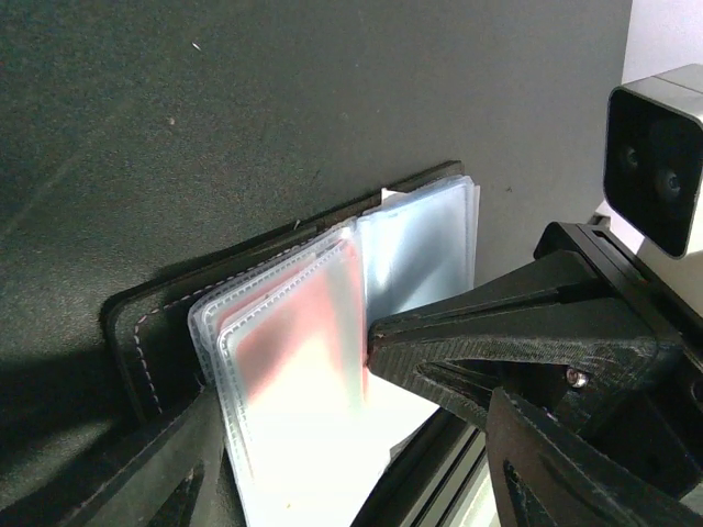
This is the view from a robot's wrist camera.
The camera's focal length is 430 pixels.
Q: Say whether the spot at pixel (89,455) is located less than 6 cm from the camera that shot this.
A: no
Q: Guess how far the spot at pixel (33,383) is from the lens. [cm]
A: 7.4
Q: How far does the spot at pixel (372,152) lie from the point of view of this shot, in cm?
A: 14.1
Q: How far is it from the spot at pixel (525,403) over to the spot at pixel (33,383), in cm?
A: 8.9
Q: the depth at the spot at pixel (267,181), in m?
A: 0.108
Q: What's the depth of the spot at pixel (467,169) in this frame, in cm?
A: 20.3
